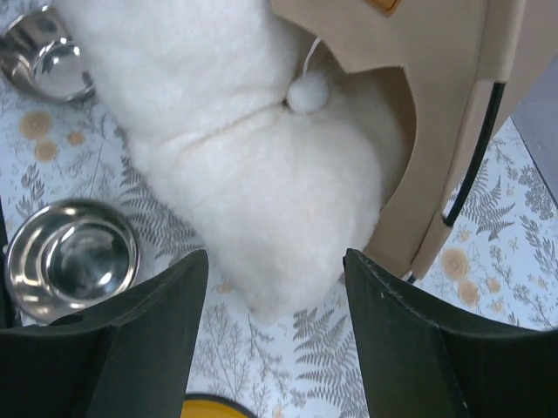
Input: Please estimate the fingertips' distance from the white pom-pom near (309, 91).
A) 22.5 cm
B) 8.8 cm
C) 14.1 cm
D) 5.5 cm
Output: A
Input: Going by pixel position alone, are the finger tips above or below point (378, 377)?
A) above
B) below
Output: A
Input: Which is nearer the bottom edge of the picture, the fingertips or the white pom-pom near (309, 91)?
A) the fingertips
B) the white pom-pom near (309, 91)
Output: A
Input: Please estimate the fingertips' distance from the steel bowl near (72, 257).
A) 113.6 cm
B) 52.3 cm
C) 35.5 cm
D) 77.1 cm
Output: C
